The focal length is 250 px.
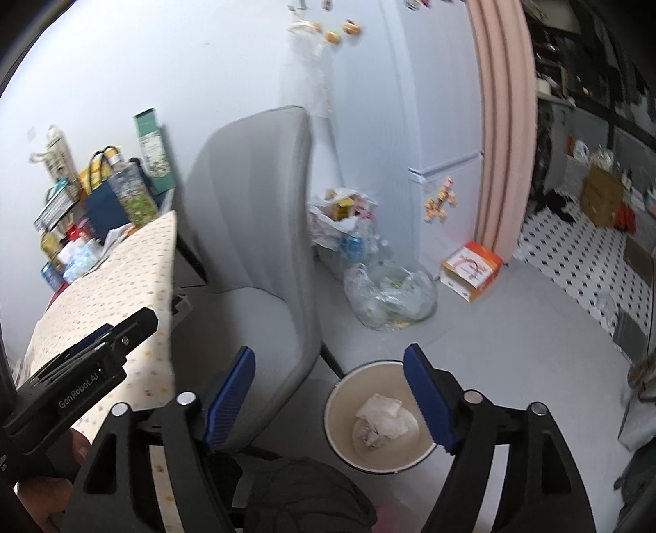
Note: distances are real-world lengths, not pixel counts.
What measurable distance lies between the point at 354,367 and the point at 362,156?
0.857 metres

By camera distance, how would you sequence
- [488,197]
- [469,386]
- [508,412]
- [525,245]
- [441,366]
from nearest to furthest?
1. [508,412]
2. [469,386]
3. [441,366]
4. [488,197]
5. [525,245]

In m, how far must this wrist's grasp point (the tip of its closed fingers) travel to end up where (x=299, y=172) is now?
0.311

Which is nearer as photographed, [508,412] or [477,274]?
[508,412]

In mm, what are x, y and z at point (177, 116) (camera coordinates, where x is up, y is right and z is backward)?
(660, -603, -715)

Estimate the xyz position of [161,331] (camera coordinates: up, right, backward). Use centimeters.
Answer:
(-6.9, -22.8, -28.7)

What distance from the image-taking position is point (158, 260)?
39.0cm

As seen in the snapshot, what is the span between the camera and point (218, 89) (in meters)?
0.728

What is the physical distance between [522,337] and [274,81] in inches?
60.09

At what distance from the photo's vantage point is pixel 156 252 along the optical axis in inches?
16.28

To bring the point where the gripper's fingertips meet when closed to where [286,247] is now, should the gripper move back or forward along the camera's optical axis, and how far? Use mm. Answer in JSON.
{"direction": "forward", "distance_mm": 266}

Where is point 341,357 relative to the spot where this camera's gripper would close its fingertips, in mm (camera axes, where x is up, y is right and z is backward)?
(-271, 55, -857)

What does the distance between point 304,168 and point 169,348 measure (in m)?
0.333

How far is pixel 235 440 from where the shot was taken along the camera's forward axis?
1.395 ft

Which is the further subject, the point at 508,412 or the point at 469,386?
the point at 469,386

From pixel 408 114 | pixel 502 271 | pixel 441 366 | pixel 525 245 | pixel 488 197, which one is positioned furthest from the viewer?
pixel 525 245

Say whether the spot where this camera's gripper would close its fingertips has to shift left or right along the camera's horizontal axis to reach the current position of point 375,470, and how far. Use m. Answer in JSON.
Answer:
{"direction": "right", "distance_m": 0.084}

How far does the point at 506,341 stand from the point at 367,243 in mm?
746

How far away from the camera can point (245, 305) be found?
68.2 cm

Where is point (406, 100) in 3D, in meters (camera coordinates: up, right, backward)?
(0.547, 0.237, -0.593)

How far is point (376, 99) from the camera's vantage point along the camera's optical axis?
26.80 inches

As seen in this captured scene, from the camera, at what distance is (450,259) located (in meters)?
1.091

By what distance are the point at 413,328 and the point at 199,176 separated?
3.146 feet

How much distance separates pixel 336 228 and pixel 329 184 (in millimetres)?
350

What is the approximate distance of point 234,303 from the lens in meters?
0.697

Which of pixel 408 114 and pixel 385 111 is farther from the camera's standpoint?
pixel 385 111

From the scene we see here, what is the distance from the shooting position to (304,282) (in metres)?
0.435
